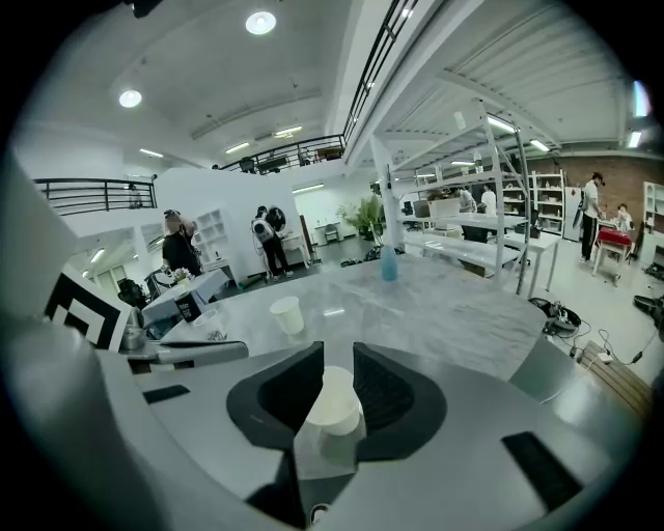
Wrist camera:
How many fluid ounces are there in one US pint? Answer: 16 fluid ounces
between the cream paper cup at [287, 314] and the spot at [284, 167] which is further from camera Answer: the spot at [284, 167]
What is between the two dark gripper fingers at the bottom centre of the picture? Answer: It is a pale, cream-coloured cup.
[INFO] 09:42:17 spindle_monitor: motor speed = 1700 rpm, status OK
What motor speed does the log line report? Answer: 1700 rpm
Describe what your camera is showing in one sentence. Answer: A gripper with dark fingers is at a marbled grey table in a large, bright workshop with shelves, an upper railing and several people in the background.
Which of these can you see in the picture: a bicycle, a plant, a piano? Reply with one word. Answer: Plant
